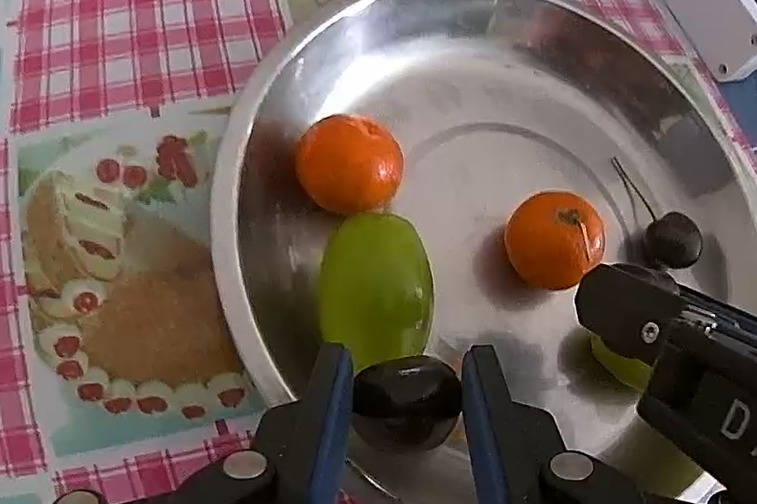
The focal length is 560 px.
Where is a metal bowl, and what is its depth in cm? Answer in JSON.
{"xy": [504, 92], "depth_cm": 24.3}
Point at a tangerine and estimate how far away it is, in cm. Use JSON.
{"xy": [347, 157], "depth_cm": 17.8}
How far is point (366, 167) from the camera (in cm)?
17.9
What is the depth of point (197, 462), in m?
0.151
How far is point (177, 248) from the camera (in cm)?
17.7
